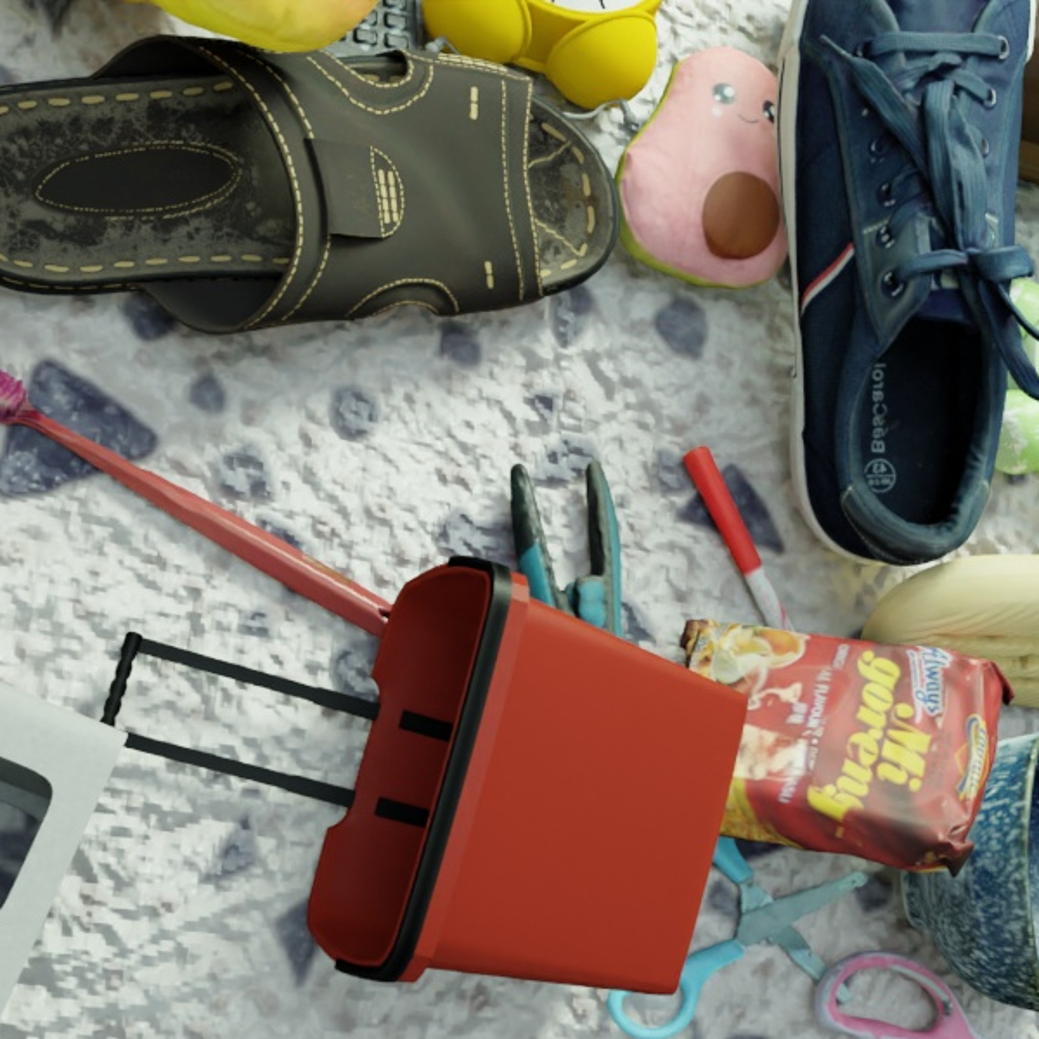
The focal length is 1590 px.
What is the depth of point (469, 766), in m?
0.50
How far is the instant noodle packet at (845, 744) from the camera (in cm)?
62.9
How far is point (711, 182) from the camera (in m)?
0.67
